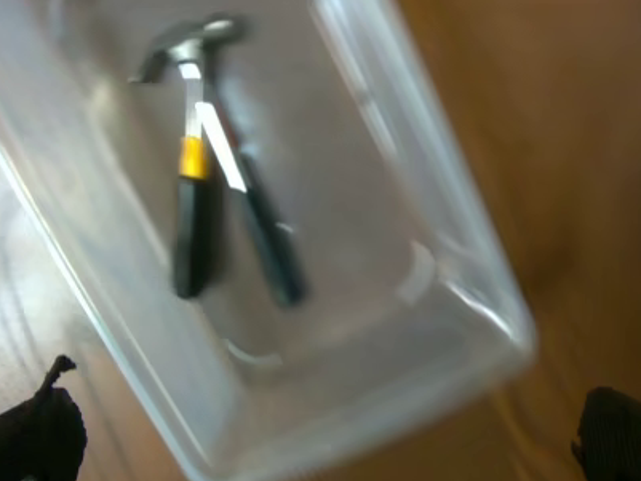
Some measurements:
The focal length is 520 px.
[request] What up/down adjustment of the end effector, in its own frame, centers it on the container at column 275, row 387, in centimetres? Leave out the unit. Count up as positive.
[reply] -16.8
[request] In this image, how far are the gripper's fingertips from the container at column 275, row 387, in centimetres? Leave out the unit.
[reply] 27.1
